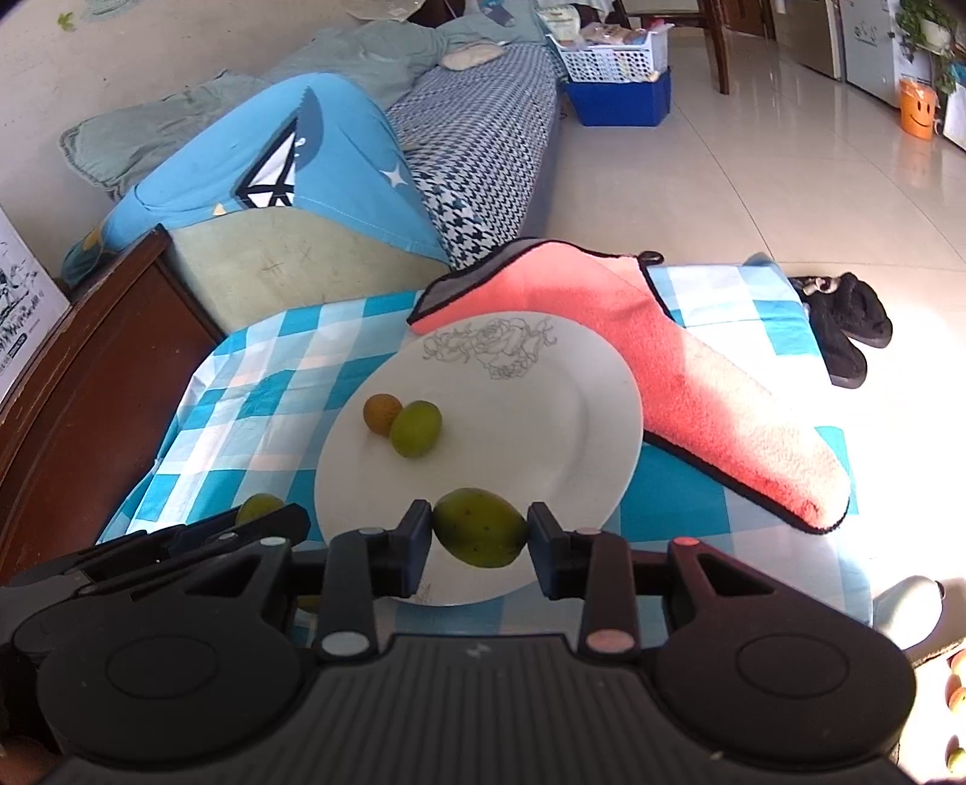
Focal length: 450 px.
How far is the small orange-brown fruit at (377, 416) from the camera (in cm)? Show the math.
Physical size: about 2.6 cm
Endpoints: (370, 431), (389, 394)
Size in the image = sqrt((389 - 370)^2 + (431 - 394)^2) = 42 px
Distance = focal length * physical size / size in the image = 450 * 2.6 / 42 = 27.9 cm
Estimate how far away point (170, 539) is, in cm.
17.2
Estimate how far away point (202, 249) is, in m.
0.421
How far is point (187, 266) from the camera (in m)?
0.443
